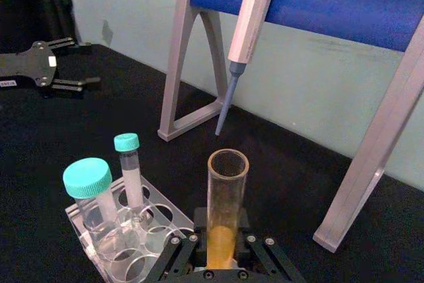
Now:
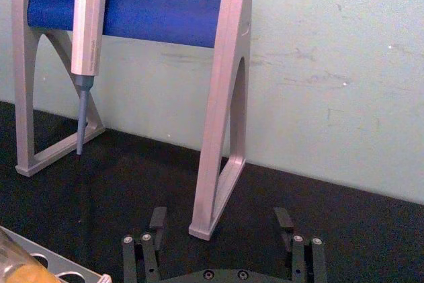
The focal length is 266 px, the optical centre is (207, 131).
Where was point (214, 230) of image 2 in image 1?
[339, 244]
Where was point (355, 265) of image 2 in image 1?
out of view
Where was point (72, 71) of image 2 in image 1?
[229, 57]
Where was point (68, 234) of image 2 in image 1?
[199, 204]
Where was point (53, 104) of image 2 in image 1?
[186, 73]
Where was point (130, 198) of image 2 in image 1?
[253, 184]
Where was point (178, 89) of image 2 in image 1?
[318, 79]
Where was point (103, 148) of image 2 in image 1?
[228, 125]
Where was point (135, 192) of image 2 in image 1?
[258, 178]
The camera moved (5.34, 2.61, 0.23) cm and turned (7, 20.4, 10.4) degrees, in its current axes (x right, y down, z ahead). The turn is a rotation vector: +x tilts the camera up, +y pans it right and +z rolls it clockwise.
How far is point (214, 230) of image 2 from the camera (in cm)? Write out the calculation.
Match in image 1: (339, 244)
Lens distortion: small
Corrected for the turn = (339, 244) rotated by (-7, -20.4, -10.4) degrees = (258, 252)
Parallax in x = 258 - 214 = 44 px
Pixels from centre = 258 - 207 = 51 px
Depth = (focal length · move right - pixels from centre · move ahead) / parallax = (266 · 5.34 - 51 · 0.23) / 44 = (1420.44 - 11.73) / 44 = 1408.71 / 44 = 32.0 cm
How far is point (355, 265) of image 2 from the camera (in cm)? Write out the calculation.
Match in image 1: out of view, so can't triangulate
Estimated depth ≈ 27.8 cm
